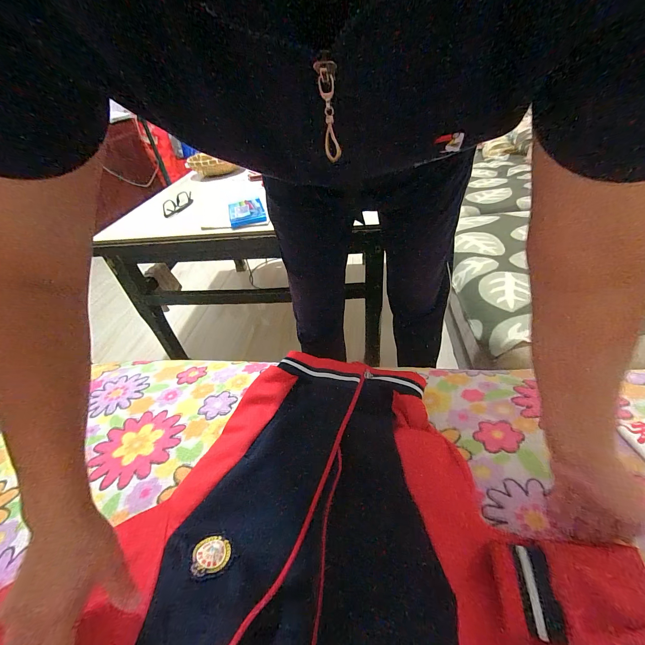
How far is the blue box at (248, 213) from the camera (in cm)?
80.4
